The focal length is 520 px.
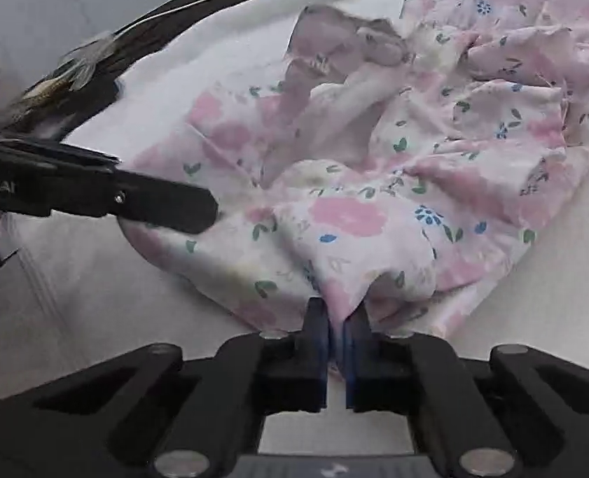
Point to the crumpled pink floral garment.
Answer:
(408, 159)

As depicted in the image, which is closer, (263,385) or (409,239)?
(263,385)

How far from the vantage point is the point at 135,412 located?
0.233 ft

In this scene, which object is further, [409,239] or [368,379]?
[409,239]

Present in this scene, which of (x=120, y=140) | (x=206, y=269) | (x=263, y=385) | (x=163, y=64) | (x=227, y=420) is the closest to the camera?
(x=227, y=420)

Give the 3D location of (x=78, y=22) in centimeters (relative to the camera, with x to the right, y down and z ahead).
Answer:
(-83.8, -79.4, 174.0)

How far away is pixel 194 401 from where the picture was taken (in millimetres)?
74

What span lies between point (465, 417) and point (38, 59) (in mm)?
2035

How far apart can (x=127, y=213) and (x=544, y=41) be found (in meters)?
0.177

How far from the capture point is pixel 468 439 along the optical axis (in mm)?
62

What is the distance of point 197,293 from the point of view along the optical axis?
0.779ft

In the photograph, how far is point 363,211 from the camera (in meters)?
0.157

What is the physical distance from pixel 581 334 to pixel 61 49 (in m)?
2.009

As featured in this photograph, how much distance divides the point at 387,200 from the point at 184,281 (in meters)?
0.123

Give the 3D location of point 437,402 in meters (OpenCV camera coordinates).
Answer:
(0.020, 0.024, 0.072)

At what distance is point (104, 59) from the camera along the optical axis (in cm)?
60.9

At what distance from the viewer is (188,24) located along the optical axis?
0.596 meters

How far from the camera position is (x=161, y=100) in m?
0.426
